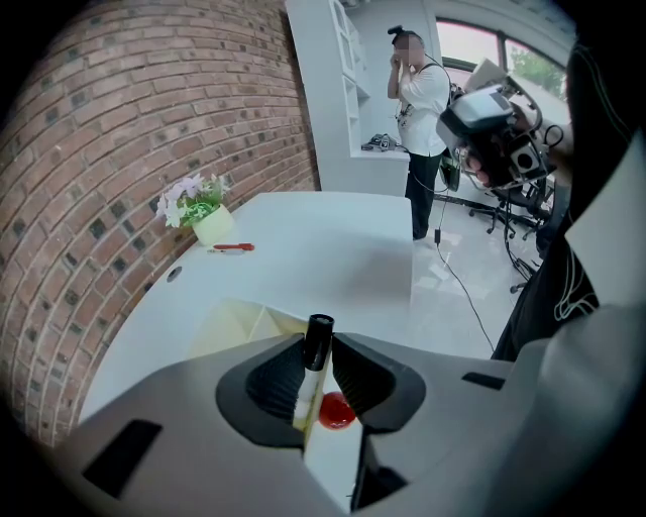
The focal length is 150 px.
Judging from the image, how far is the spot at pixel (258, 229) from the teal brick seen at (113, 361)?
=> No teal brick in this image
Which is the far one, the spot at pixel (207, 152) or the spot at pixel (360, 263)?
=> The spot at pixel (207, 152)
